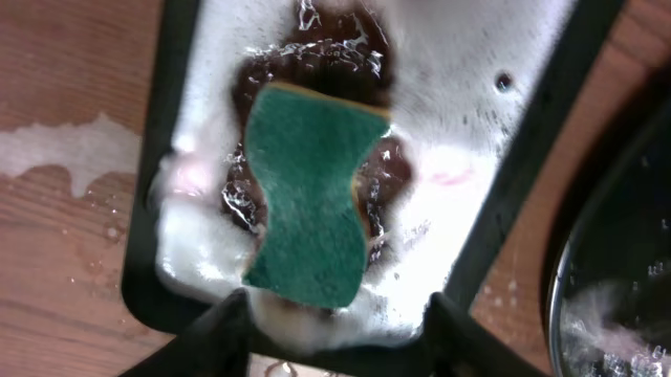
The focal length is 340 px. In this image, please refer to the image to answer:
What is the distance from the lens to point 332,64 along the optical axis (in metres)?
0.17

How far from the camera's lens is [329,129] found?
0.17 metres

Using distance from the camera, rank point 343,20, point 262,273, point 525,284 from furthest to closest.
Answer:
point 525,284 → point 262,273 → point 343,20

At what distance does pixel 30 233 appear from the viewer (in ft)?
0.70

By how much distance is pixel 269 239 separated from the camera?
18.6 cm

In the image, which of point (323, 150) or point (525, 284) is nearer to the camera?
point (323, 150)

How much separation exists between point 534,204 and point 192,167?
20.8 centimetres

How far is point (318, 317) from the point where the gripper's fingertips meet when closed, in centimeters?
12.1

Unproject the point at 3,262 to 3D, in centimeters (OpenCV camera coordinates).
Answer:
(-21.8, 4.8, 22.1)

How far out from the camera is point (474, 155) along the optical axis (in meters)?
0.19

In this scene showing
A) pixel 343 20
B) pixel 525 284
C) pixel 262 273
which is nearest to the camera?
pixel 343 20

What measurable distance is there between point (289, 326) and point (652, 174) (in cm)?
23.5

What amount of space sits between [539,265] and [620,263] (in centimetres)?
4.9

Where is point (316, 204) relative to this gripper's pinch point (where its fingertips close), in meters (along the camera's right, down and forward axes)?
(-0.010, -0.026, 0.084)

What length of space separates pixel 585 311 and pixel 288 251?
206mm

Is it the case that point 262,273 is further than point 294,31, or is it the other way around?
point 262,273

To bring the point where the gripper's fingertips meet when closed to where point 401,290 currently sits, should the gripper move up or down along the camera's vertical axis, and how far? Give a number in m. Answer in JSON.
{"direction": "down", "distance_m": 0.031}

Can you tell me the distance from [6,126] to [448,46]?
25.0 centimetres

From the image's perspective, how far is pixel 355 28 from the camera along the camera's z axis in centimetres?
16.9

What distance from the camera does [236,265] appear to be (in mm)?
208

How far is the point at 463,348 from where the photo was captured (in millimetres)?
67

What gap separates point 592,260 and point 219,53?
10.08 inches

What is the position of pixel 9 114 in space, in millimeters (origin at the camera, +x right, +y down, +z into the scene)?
(-187, -43, 192)

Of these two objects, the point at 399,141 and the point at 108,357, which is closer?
the point at 399,141

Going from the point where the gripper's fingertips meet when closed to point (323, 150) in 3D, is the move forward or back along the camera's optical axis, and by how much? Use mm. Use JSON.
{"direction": "forward", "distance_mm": 75}

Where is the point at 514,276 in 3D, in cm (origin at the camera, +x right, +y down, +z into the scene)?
(12.0, 6.0, 23.0)

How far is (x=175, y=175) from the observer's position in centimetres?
18.8
